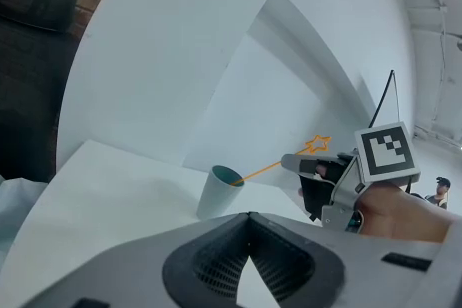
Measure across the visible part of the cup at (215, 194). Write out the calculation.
True size ≈ 6.4 cm
Edge pixels: (203, 188), (231, 202)
Apparent size = √((231 − 203)² + (202 − 188)²) = 31 px
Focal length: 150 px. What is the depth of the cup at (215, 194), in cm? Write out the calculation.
Depth = focal length × true size / apparent size = 150 × 6.4 / 31 = 31.0 cm
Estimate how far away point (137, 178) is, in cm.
31.5
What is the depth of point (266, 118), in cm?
76.7
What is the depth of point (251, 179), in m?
0.891
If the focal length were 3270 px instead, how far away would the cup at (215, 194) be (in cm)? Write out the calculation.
Depth = focal length × true size / apparent size = 3270 × 6.4 / 31 = 675.1 cm
